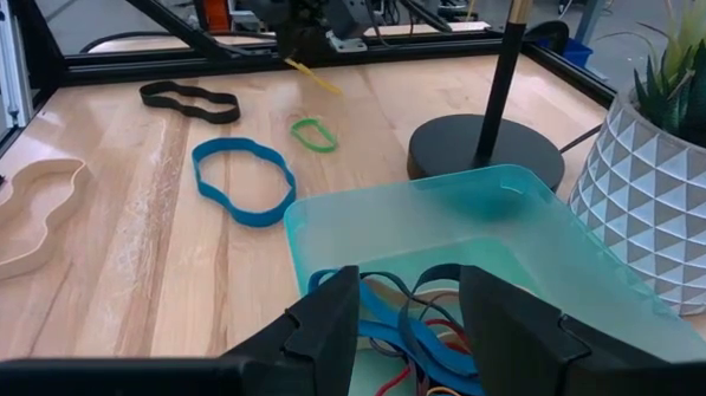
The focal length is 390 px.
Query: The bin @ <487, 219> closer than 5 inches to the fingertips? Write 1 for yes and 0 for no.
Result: 0
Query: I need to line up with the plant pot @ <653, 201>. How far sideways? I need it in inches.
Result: right by 6.3
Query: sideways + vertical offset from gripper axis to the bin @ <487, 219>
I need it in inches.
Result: right by 3.5 / down by 2.5
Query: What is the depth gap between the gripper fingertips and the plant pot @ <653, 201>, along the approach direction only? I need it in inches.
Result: 4.9
